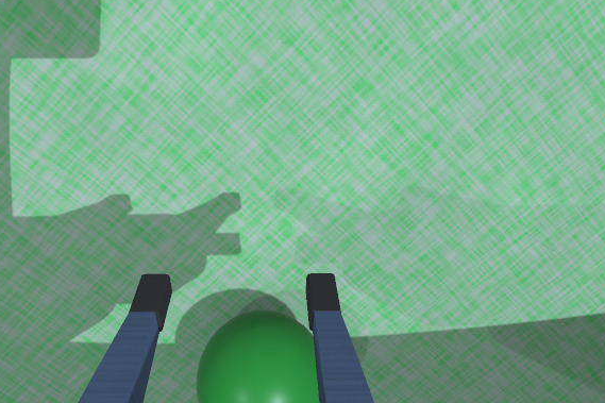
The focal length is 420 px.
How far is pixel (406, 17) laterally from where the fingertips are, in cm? 7.6 centimeters right or so.
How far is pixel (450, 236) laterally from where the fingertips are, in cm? 11.1 centimeters right or so.
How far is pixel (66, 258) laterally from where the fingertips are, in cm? 9.8 centimeters left or so.
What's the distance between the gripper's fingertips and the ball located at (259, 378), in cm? 6.8 centimeters from the fingertips.
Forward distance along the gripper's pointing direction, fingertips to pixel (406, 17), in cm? About 10.7 centimeters, forward only.
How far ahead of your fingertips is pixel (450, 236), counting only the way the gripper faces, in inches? It's 3.1 inches.
